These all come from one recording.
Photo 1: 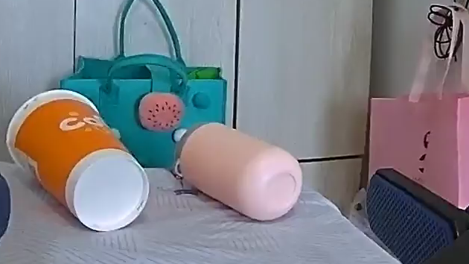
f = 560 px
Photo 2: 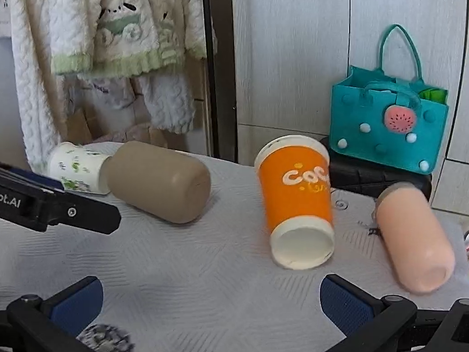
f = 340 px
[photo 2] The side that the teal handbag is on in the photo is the right.
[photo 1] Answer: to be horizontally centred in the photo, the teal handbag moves right.
